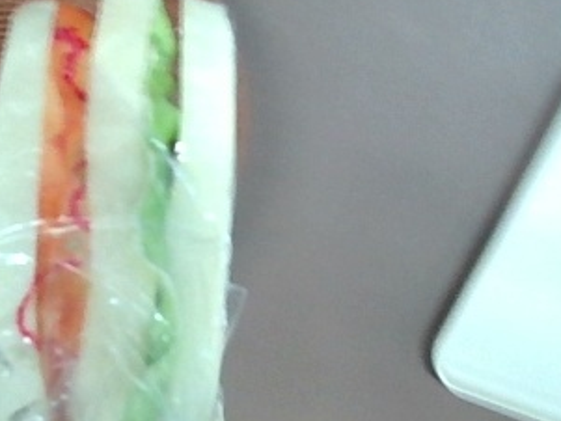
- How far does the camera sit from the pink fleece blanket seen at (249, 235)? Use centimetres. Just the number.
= Not in frame.
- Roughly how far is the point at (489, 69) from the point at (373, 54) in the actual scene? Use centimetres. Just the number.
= 7.8
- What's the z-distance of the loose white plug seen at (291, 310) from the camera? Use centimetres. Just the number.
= Loose white plug not visible.
